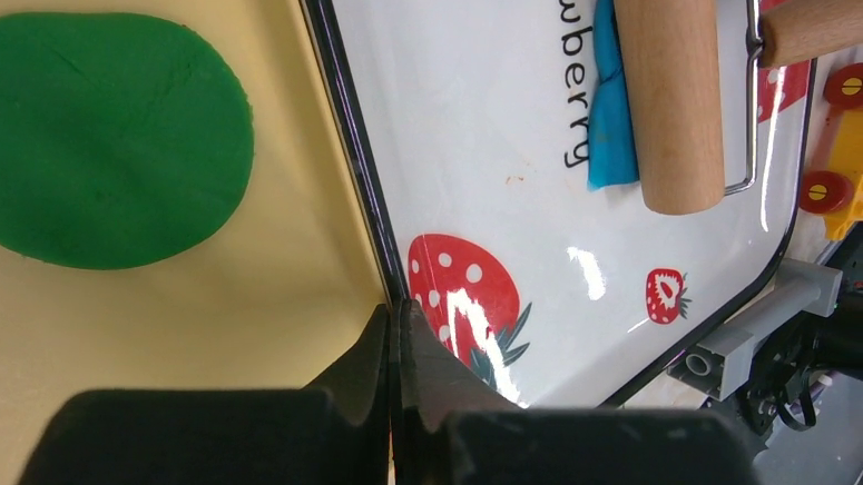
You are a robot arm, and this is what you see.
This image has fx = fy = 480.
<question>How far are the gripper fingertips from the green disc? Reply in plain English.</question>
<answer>About 9.4 centimeters.</answer>
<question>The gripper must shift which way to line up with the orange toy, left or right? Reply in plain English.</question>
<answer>The answer is right.</answer>
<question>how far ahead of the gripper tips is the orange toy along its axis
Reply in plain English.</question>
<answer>Close to 13.9 centimeters.</answer>
